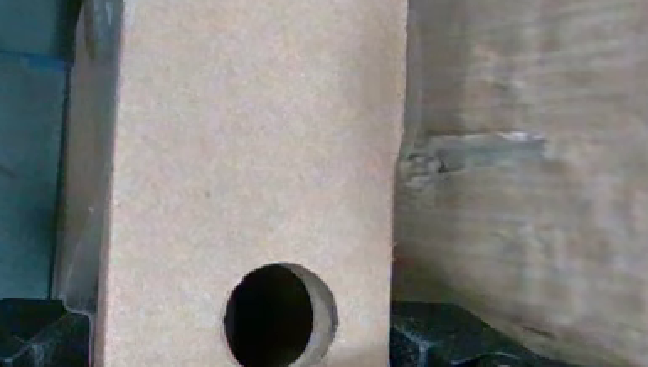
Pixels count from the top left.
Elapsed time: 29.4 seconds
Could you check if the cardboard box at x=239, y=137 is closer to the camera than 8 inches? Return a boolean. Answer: true
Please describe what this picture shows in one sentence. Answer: The picture shows a close-up view of a tan cardboard surface with a round hole near its lower end, beside a blurry brown surface on the right, with black parts visible in the lower corners.
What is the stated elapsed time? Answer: 29.4 seconds
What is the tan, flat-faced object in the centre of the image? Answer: A cardboard box
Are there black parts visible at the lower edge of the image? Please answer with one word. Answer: Yes
